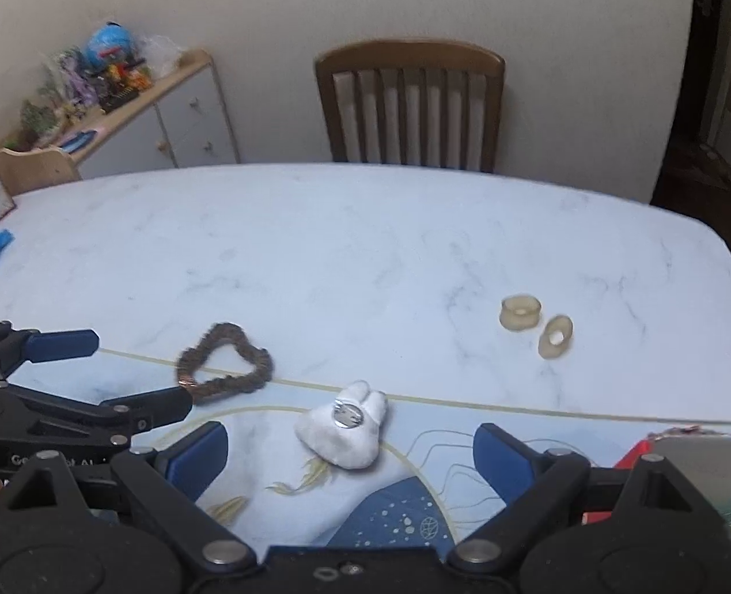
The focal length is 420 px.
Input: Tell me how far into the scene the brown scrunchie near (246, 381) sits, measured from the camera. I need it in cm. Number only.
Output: 29.2
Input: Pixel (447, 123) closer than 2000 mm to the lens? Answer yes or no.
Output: yes
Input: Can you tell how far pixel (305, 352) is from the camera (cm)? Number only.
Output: 31.7
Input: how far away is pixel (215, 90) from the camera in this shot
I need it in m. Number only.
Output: 1.068
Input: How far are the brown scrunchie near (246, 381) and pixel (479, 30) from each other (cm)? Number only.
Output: 99.8
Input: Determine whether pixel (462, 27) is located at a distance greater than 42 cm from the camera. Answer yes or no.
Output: yes
